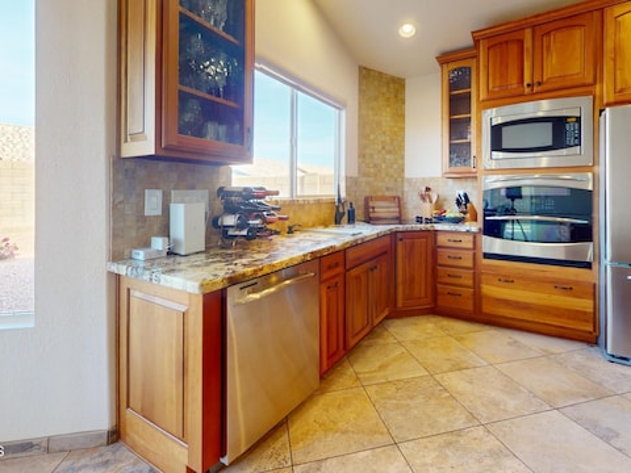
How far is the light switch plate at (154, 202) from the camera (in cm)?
177.6
